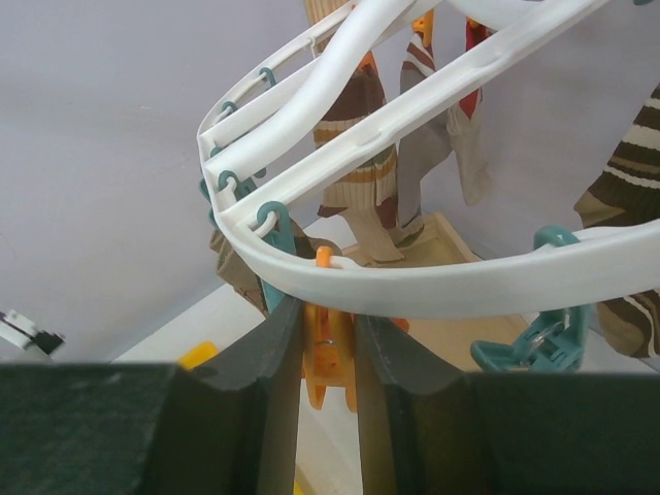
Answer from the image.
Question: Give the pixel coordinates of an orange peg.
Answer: column 330, row 355

